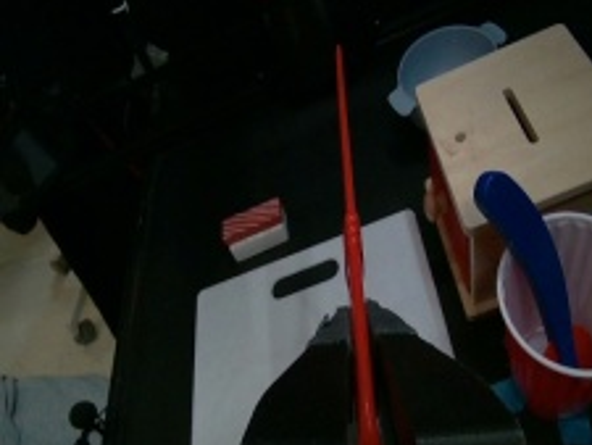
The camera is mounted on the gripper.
1. Which would a lidar pulse from the camera bounce back from sooner: the red cup at (572, 309) or the reddish block at (253, 225)?
the red cup
2. After turning the image 90 degrees clockwise, is the reddish block at (253, 225) below or above the red cup at (572, 309)?
above
3. If this photo were flipped top-to-bottom, would the red cup at (572, 309) be to the left or right of the reddish block at (253, 225)?
right
4. After rotating the image 180 degrees, would the reddish block at (253, 225) be shown lower than the red cup at (572, 309)?
yes
